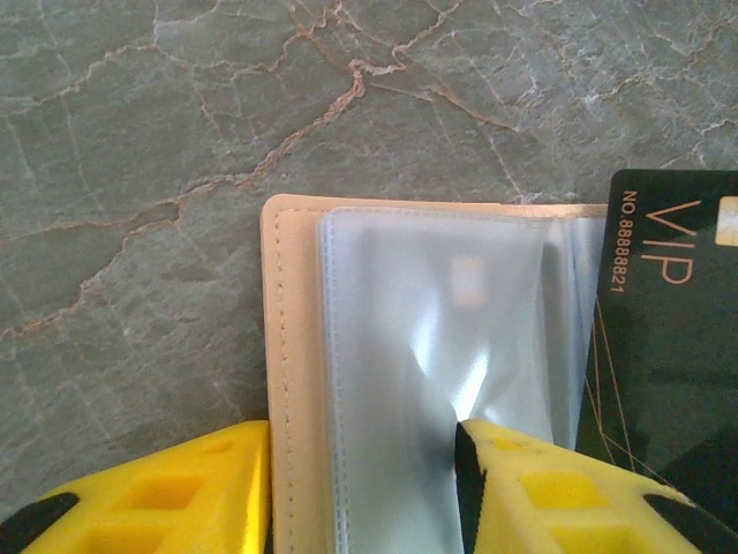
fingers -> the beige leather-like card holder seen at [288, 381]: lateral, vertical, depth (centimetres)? Left by 1.6 cm, up by 1.5 cm and forward by 0.2 cm.
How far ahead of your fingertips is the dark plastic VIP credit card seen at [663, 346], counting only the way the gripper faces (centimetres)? 1.5 cm.
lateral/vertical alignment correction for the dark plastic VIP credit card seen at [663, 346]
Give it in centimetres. Right by 6.5 cm and up by 1.5 cm.
